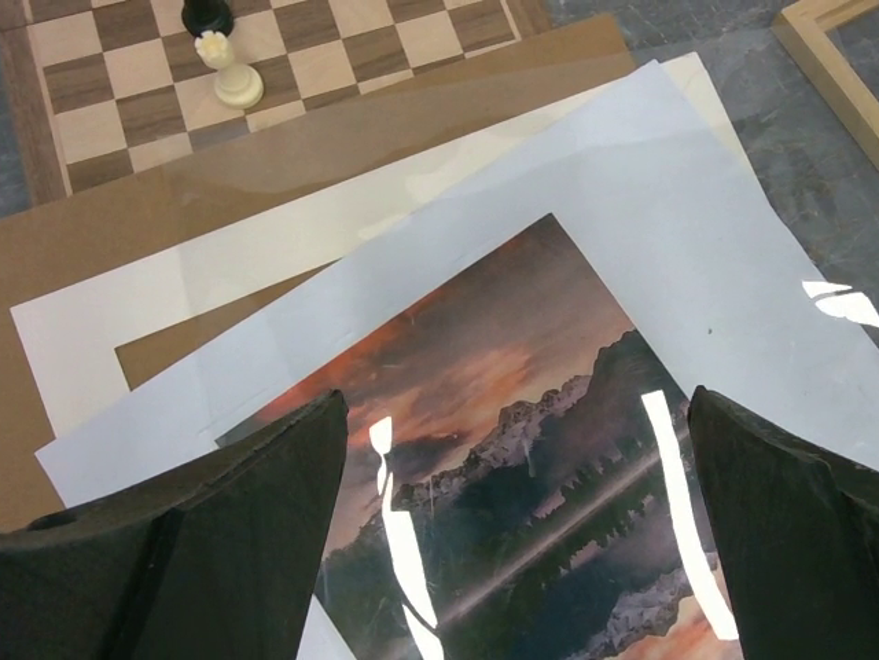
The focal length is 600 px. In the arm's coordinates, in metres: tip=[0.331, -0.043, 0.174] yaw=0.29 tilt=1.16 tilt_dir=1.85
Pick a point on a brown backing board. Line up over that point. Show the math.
Brown backing board: at (6, 261)
Where the gripper would land: (516, 452)
Offset right in the picture ≈ -0.250 m
Offset up in the picture ≈ 0.090 m
Picture right, in the arm's axes = (cos(yaw), sin(yaw)) = (cos(0.29), sin(0.29)) = (0.958, 0.286)
Picture up, in the arm's axes = (-sin(yaw), cos(yaw)) = (-0.286, 0.958)
Move = offset right × picture right + offset up × picture up = -0.250 × (0.958, 0.286) + 0.090 × (-0.286, 0.958) = (-0.265, 0.015) m
New position = tip + move = (0.331, -0.043) + (-0.265, 0.015) = (0.066, -0.028) m
Distance to move = √((-0.265)² + 0.015²) = 0.265 m
Lined up already (within 0.02 m)? 0.265 ≥ 0.02, so no
